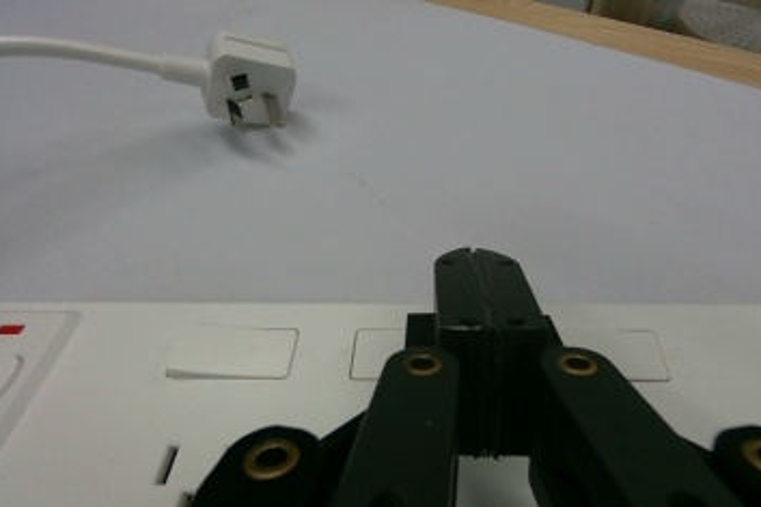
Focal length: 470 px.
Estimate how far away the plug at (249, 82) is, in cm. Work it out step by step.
Real span ≈ 3.5 cm
Opposite edges: (208, 78), (294, 87)
Apparent span = √((294 - 208)² + (87 - 78)²) = 86 px
Distance = focal length · real span / apparent span = 470 · 3.5 / 86 = 19.1 cm
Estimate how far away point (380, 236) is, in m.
0.17
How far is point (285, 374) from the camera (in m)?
0.11
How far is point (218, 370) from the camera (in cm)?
10.9
